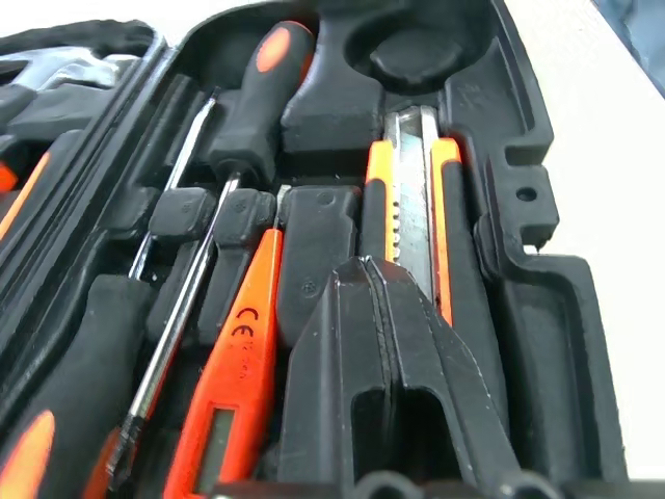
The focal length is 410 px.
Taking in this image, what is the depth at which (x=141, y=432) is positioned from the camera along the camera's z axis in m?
0.093

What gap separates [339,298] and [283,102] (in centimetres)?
9.6

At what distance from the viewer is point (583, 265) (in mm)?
84

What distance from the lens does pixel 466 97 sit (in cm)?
11.7

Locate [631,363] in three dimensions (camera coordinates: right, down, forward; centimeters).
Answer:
(7.2, 2.7, 9.8)

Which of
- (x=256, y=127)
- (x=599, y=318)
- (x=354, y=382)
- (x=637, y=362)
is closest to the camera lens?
(x=354, y=382)

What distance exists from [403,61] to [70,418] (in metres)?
0.144

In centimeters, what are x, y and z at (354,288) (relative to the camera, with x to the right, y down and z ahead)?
(0.4, 0.6, 6.8)

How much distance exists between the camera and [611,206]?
122 millimetres

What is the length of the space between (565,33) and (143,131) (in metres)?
0.174

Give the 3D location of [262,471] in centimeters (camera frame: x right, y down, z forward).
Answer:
(-1.2, 3.8, 7.1)

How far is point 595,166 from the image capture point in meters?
0.131

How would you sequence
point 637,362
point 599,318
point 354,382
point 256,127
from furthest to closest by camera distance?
point 256,127
point 637,362
point 599,318
point 354,382

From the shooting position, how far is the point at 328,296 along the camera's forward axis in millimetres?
69

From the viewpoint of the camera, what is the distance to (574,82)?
154 mm

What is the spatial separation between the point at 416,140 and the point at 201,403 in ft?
0.272

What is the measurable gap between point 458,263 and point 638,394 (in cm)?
5.6

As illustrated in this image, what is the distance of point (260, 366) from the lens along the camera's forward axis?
3.29 inches

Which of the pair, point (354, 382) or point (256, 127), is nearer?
point (354, 382)

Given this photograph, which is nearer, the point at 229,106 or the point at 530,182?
the point at 530,182

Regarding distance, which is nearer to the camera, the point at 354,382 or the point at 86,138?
the point at 354,382

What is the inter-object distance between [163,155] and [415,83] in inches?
3.53

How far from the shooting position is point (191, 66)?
171 millimetres
